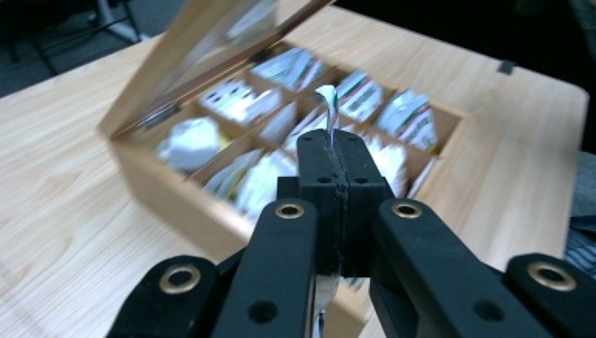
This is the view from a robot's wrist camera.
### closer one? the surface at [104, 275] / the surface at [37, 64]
The surface at [104, 275].

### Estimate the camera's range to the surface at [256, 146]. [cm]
27.8 cm.

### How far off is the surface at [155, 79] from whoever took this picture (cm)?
21.3 cm.

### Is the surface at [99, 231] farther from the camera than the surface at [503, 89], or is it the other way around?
The surface at [503, 89].

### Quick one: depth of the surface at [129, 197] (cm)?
31.7 cm.

